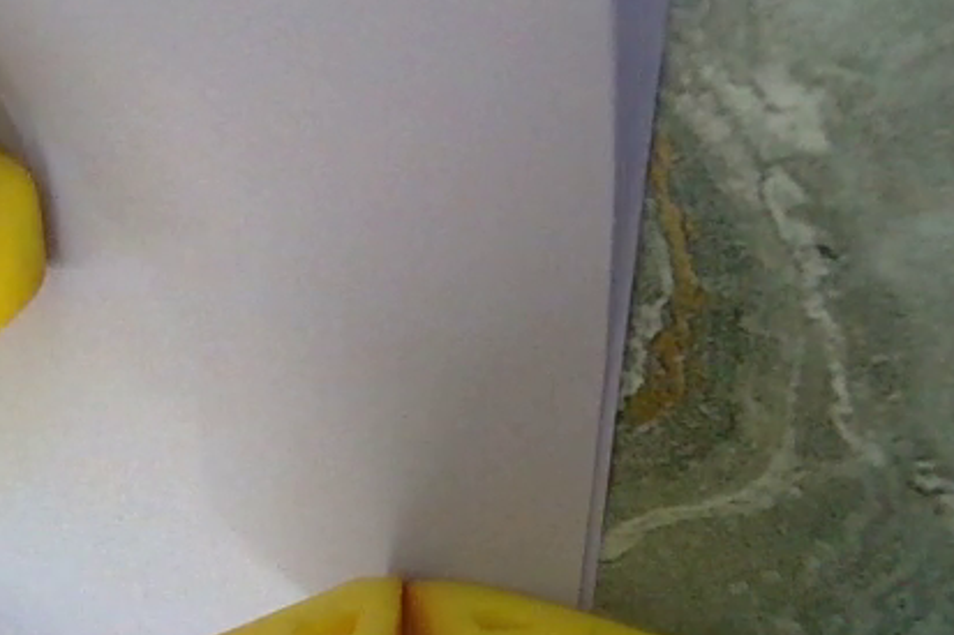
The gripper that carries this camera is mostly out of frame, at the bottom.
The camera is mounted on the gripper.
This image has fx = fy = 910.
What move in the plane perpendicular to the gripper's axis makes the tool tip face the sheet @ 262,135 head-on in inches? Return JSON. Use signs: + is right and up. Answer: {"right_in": -0.6, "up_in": 1.9}
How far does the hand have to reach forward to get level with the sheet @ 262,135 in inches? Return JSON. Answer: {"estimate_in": 0.3}
